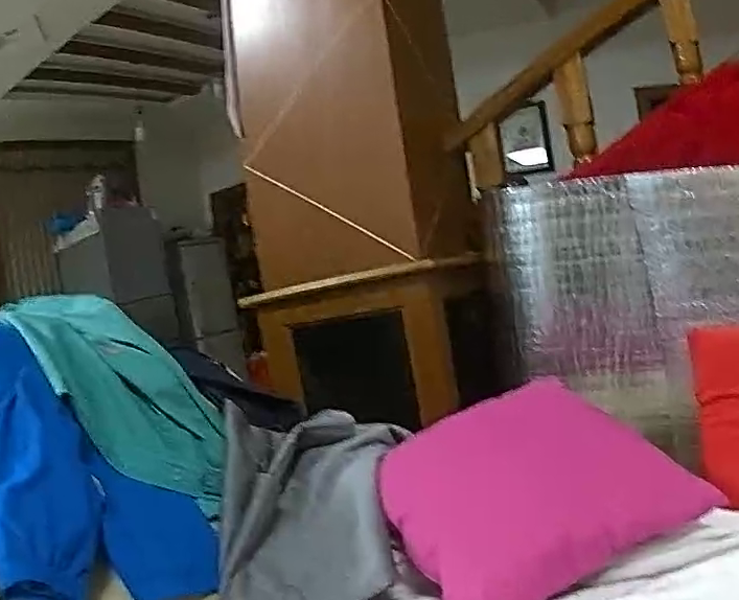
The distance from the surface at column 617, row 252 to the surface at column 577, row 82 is 1.3ft.
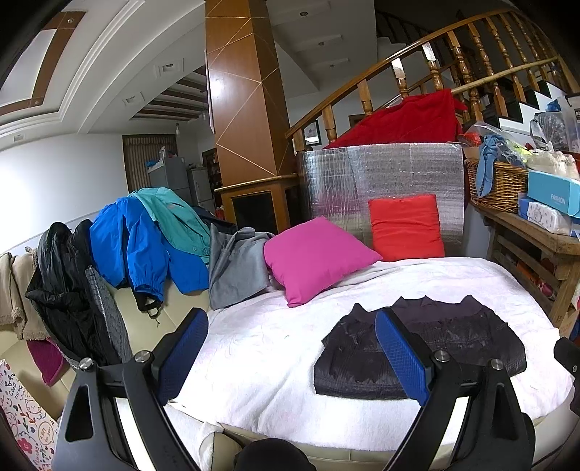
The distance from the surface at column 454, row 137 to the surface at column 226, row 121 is 4.3ft.
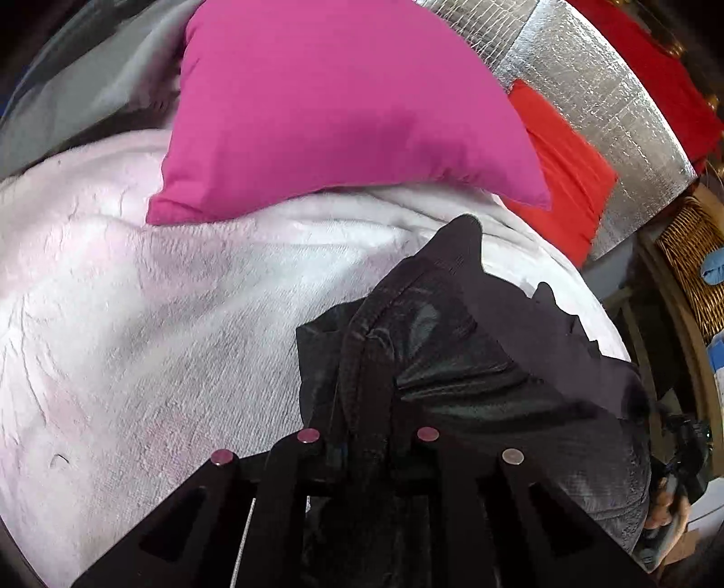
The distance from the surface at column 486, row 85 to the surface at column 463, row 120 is 0.3ft.
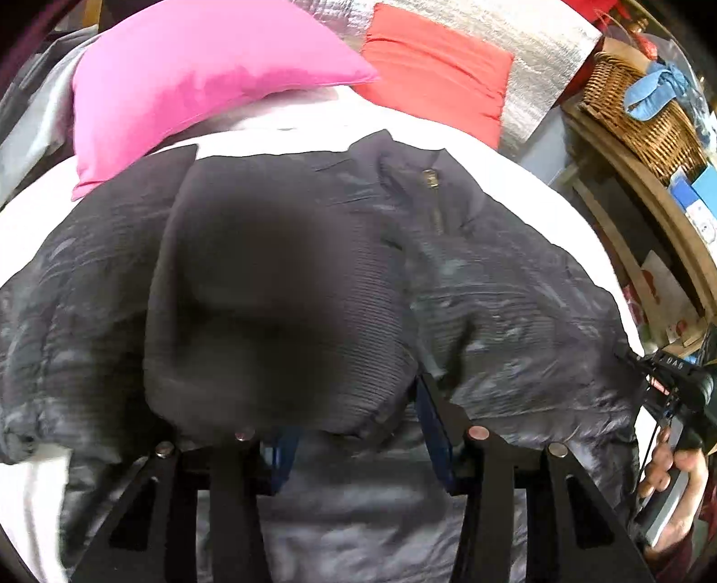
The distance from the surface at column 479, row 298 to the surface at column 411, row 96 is 1.7ft.
